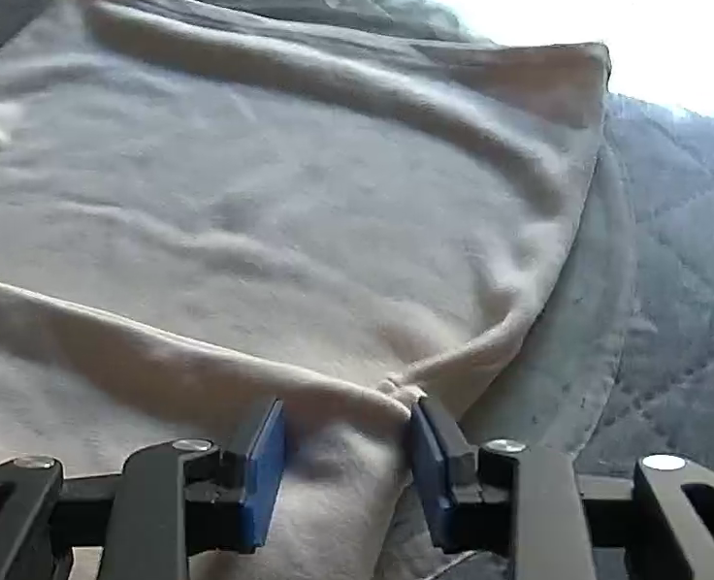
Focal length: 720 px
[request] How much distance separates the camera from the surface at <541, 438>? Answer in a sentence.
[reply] The camera is separated from the surface at <541, 438> by 18.1 centimeters.
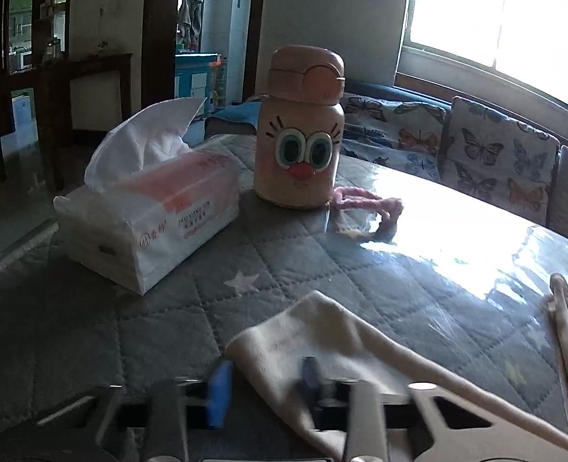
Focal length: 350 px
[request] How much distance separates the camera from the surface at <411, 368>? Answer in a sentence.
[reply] The camera is separated from the surface at <411, 368> by 17.3 centimeters.
